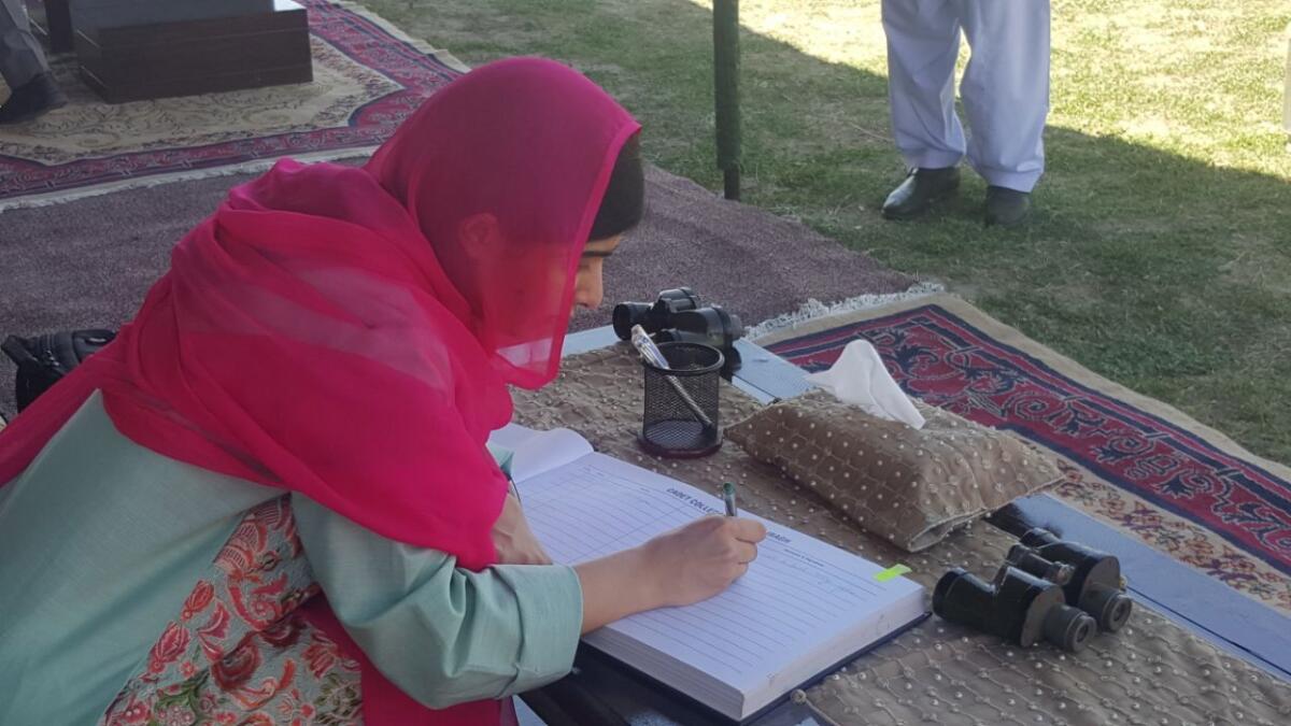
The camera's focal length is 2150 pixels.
Operator: Can you tell me whether the white tissue at (867,385) or the black binoculars at (1038,593) is closer to the camera?
Robot: black binoculars
Operator: Say how far the white book page at (728,621) is from the black binoculars at (1038,593). Report lengths in m. Leave out the unit.
Robot: 0.22
